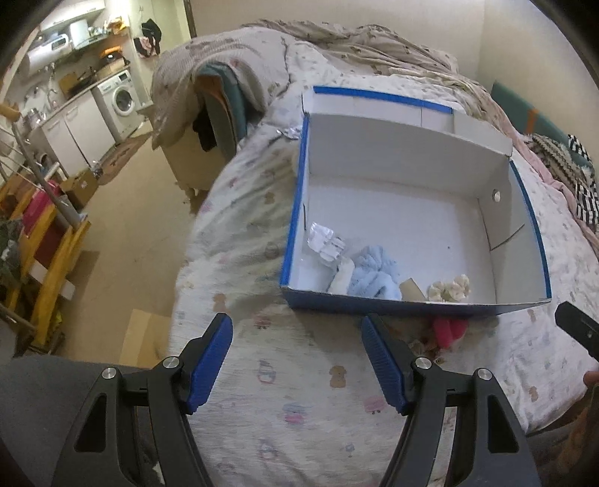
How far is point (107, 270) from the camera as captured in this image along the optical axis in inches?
35.76

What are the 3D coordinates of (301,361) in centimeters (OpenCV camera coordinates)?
(0.5, 12.5, 25.0)

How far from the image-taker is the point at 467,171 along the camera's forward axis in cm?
28.4

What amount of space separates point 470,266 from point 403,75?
1079mm

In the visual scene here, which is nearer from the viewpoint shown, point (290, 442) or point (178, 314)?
point (290, 442)

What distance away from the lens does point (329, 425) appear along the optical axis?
20.2 centimetres

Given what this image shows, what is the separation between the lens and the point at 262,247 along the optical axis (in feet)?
1.106

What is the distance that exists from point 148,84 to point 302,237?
3.271 metres

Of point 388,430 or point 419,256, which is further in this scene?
point 419,256

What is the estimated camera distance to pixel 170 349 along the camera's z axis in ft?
0.821

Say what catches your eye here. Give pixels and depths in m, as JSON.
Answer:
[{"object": "fluffy blue scrunchie", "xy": [374, 279], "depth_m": 0.247}, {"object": "quilted bed", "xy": [300, 393], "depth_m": 0.227}, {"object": "box", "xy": [412, 210], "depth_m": 0.332}]

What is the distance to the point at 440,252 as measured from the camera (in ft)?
0.989

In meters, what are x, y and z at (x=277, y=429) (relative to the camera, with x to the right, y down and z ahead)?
(-0.022, 0.191, 0.200)

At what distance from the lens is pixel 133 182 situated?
1.315 meters

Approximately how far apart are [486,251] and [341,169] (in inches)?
11.37

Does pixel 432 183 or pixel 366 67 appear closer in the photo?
pixel 432 183

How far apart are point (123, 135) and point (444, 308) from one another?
3054mm

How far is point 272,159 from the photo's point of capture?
45.4 cm
